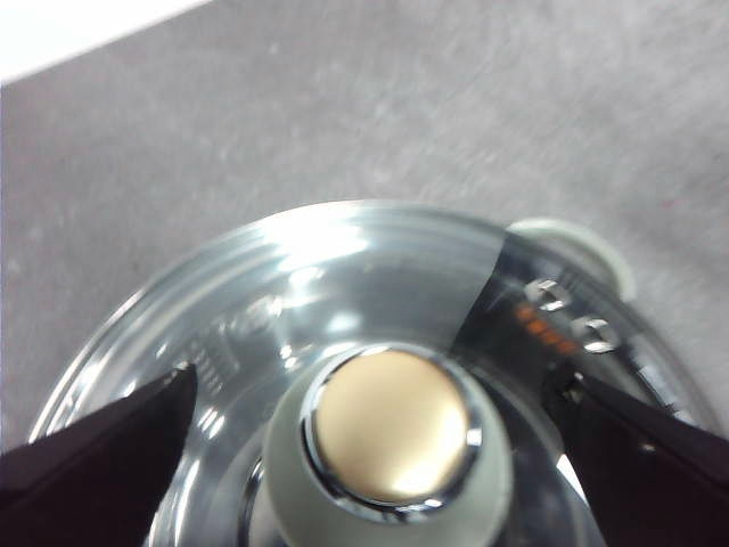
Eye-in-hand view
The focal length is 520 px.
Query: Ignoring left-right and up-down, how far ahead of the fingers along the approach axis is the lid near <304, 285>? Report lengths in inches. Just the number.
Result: 4.6
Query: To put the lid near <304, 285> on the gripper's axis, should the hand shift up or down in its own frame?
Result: down
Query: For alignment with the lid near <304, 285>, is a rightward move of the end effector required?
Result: nope
